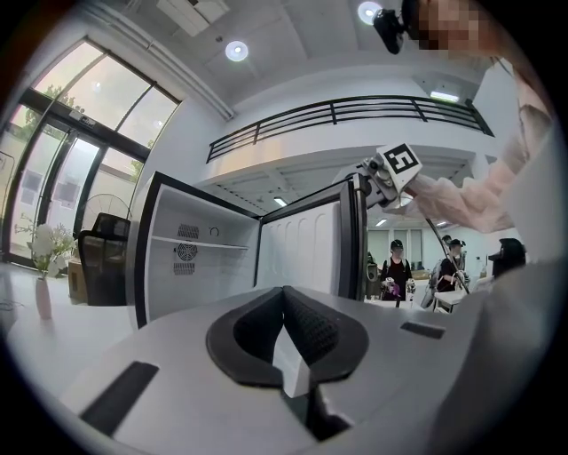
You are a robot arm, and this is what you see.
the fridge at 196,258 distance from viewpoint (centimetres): 48.6
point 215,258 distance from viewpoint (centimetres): 55.6
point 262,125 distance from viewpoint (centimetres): 248.6
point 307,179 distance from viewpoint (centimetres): 285.2
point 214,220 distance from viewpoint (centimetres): 56.1
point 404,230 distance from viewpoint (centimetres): 461.6
